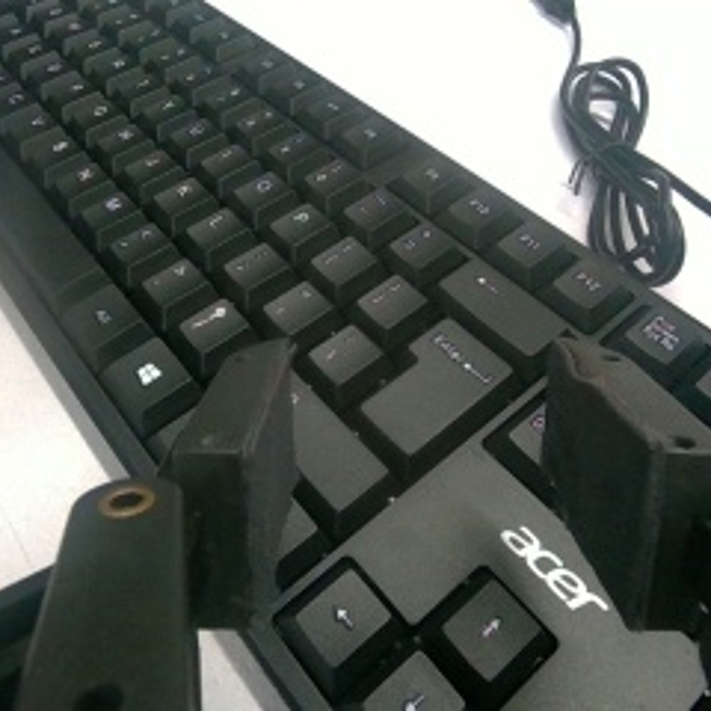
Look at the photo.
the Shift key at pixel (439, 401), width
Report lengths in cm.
about 2 centimetres
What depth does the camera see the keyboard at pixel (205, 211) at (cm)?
about 19 centimetres
